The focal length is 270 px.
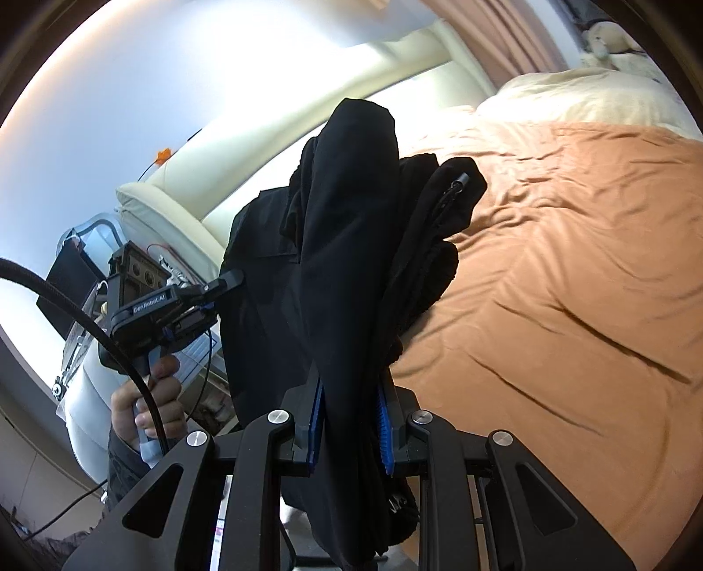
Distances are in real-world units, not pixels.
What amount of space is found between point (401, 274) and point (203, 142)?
930mm

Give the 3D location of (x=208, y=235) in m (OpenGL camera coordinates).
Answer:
(-0.449, 0.202, -0.785)

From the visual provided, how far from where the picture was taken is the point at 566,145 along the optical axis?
1.705 feet

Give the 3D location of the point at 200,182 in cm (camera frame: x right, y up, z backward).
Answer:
(-47.6, 37.2, -74.0)

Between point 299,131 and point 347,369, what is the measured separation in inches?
38.26

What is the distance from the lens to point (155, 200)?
65.3 centimetres

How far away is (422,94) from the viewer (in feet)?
3.198

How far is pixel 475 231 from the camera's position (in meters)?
0.529

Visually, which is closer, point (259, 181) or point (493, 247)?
point (493, 247)

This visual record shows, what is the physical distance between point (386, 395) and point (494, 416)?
0.263 meters

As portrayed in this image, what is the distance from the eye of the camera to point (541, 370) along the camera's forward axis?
0.268 m

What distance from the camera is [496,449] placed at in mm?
60

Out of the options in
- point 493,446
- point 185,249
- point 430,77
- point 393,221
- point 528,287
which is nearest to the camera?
point 493,446

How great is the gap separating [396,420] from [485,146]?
0.837 m

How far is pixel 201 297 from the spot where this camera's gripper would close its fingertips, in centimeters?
17.6

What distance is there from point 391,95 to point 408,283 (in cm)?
119.2

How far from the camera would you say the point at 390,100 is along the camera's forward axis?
92.5cm

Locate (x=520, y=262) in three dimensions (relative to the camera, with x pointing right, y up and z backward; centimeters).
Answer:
(30.0, 6.5, -42.4)

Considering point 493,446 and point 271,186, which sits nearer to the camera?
point 493,446

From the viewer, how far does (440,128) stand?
0.767 meters

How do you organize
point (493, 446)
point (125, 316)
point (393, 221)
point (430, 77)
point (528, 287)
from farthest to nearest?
point (430, 77)
point (528, 287)
point (125, 316)
point (393, 221)
point (493, 446)

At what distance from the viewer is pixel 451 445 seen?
0.063 m

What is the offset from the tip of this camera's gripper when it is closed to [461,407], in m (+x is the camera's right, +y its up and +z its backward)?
(0.139, -0.100, -0.184)

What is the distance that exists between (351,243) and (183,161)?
2.993ft

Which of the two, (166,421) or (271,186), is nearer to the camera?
(166,421)

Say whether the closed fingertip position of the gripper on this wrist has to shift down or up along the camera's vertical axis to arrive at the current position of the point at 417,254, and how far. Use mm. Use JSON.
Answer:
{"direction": "up", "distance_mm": 53}

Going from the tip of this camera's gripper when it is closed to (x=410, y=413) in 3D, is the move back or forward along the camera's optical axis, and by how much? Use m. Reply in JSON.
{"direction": "back", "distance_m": 0.048}
